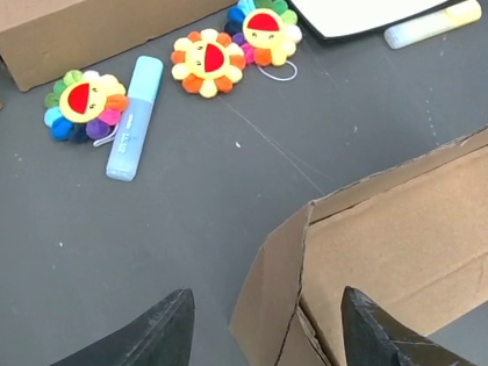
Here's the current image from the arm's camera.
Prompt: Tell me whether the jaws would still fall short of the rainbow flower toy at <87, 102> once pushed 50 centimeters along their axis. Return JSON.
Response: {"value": false}

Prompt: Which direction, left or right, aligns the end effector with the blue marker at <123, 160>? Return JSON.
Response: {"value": "left"}

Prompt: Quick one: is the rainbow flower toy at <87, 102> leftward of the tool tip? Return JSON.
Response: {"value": true}

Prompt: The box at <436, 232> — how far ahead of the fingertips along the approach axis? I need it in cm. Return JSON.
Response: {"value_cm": 4.3}

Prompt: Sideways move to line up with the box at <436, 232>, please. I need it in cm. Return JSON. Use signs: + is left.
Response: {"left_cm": -7.1}

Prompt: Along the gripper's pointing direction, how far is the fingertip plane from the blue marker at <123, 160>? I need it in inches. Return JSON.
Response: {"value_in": 8.0}

